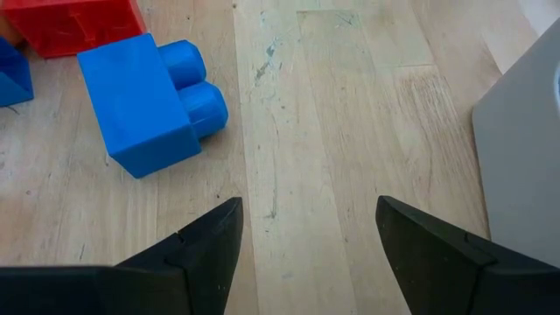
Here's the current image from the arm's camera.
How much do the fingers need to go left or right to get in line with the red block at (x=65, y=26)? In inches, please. Just about 5.4 in to the left.
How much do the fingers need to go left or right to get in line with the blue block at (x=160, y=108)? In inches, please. Just about 2.7 in to the left.
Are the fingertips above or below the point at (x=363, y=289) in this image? The fingertips appear above the point at (x=363, y=289) in the image.
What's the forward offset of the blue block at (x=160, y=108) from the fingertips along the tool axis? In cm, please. The blue block at (x=160, y=108) is 3.7 cm ahead.
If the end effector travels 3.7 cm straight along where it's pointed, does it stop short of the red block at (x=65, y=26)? yes
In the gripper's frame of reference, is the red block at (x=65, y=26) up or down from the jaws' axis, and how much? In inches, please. It's 2.8 in up in the gripper's frame.
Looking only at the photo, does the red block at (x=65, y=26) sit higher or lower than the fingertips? In the photo, the red block at (x=65, y=26) appears higher than the fingertips.
